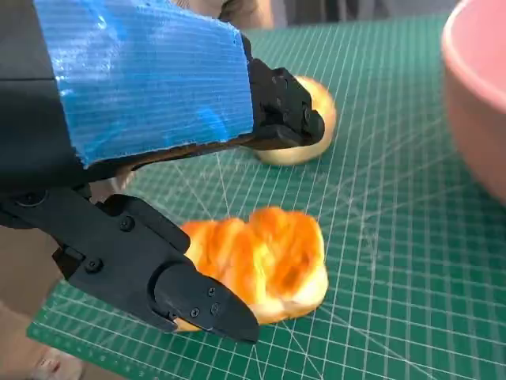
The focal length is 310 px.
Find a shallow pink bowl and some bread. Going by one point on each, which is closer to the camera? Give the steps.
Shallow pink bowl: at (473, 43), depth ≈ 18.6 cm
Bread: at (267, 257), depth ≈ 16.4 cm
Comparison: 16.4 < 18.6
Closer: bread
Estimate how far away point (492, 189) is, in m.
0.161
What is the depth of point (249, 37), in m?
0.431
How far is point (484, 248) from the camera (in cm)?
18.1
